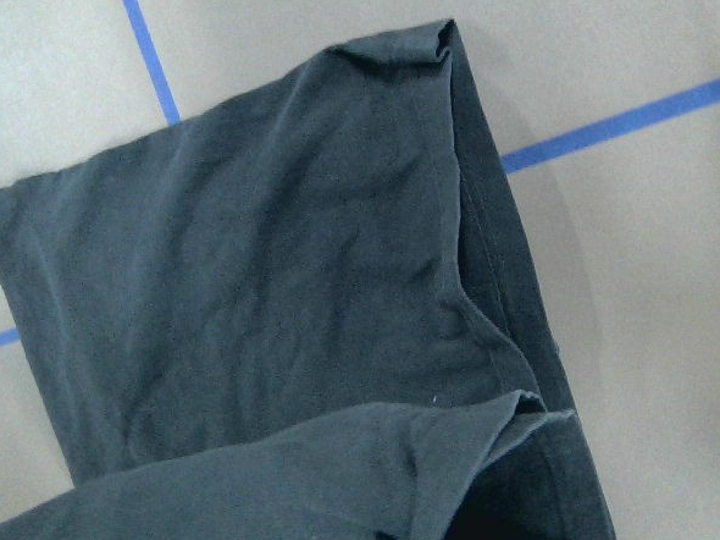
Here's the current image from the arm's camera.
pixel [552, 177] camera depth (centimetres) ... 27.6
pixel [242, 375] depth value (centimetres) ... 35.1
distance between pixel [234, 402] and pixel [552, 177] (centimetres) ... 22.9
